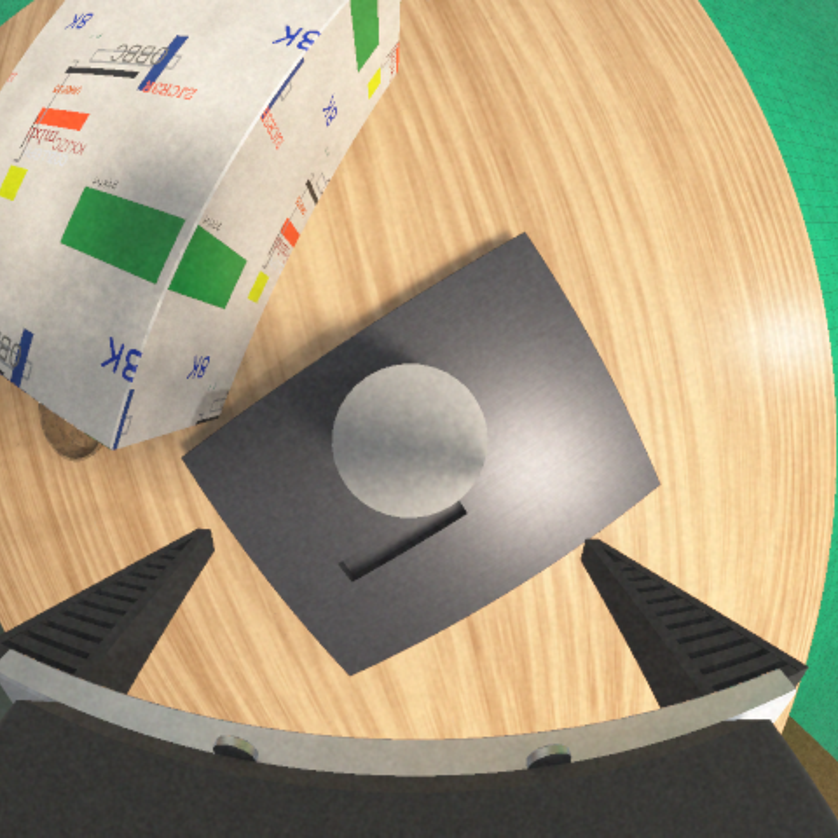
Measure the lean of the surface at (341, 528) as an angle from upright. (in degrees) 90
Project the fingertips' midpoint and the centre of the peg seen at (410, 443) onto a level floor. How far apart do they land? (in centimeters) 2.0
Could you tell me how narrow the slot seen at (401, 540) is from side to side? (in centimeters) 1.2
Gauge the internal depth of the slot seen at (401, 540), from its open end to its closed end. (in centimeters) 0.9
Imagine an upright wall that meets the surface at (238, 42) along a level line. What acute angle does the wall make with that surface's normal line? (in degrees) 0
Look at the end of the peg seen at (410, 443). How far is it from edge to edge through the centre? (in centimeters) 5.0
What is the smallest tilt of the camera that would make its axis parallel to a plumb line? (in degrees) 7
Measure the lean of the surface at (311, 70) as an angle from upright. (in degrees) 0
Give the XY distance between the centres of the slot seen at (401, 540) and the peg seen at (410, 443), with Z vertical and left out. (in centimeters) 5.7
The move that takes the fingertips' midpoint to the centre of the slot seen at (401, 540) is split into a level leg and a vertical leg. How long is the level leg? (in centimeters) 3.8
